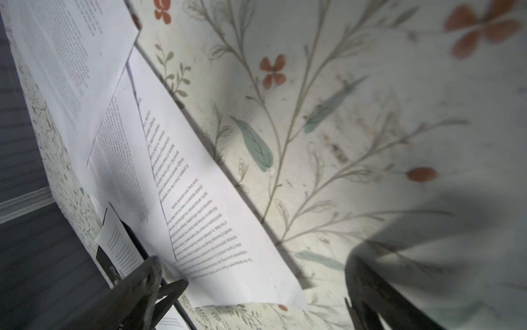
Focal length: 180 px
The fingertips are 2.8 cm off the work surface.
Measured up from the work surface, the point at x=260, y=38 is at 0.0 cm.
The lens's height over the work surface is 8.2 cm.
